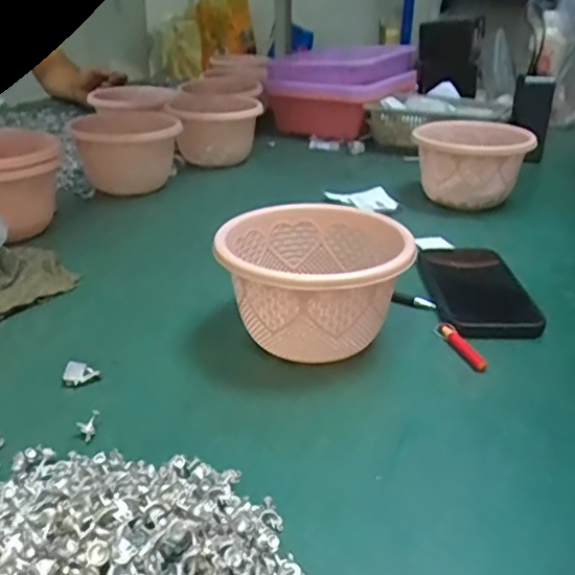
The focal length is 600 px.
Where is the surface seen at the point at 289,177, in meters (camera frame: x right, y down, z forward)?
(0.002, -0.161, 0.879)

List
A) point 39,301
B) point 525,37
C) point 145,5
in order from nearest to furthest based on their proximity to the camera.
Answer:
point 39,301 < point 525,37 < point 145,5

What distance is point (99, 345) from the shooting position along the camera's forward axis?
480mm

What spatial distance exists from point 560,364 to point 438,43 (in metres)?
0.78

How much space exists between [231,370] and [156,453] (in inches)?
3.66

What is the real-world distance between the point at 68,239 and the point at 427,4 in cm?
84.0

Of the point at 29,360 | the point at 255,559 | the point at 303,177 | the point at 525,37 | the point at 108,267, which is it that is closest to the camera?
the point at 255,559

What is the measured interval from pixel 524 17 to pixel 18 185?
2.682ft

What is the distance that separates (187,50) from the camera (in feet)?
7.78

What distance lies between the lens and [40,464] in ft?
1.15

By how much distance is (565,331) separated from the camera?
0.51 m

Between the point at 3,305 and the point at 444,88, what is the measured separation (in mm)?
845

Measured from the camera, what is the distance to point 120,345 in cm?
47.9

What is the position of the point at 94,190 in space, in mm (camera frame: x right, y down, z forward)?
(-248, -125, 776)

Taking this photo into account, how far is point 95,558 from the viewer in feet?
0.78

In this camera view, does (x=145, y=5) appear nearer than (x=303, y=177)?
No

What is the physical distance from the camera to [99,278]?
58.1 centimetres

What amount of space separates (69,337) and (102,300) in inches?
2.33

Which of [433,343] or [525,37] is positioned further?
[525,37]

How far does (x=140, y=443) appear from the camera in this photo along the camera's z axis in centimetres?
38.4

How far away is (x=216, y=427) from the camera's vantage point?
39.8 cm

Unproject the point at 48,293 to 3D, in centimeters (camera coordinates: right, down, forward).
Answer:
(-21.5, 0.5, 54.3)

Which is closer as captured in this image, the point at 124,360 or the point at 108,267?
the point at 124,360
